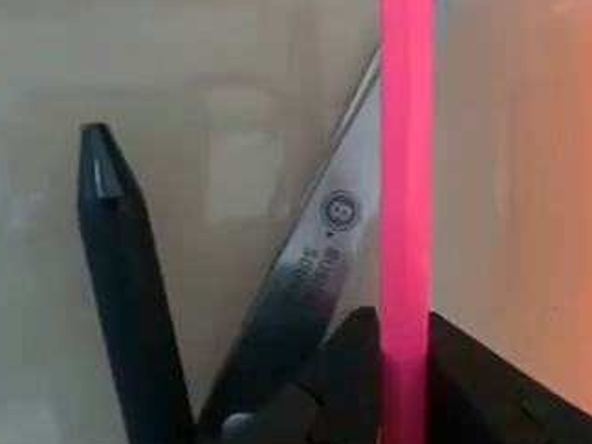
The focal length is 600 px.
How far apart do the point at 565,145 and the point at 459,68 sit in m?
0.029

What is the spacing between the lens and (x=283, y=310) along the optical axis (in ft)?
0.331

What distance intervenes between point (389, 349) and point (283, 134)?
0.132ft

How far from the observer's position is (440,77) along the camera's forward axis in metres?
0.106

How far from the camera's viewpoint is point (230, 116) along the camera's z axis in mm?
99

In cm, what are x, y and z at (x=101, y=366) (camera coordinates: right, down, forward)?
(-3.1, 2.3, 9.8)

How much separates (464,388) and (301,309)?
0.036 m

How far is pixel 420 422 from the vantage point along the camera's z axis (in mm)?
86

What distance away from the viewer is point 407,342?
0.278 feet

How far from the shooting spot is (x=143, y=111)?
0.096 metres

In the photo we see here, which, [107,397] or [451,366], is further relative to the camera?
[107,397]

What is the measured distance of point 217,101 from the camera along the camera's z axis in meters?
0.098

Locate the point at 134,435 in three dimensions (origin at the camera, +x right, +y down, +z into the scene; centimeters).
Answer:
(-2.5, 3.4, 9.5)

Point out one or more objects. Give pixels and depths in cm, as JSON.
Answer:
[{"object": "scissors", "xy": [303, 290], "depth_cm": 10.1}, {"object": "pink pencil", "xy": [404, 134], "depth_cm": 8.2}]

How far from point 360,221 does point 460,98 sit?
30 mm

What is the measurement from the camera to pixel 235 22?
98 mm

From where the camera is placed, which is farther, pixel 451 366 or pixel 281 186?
pixel 281 186
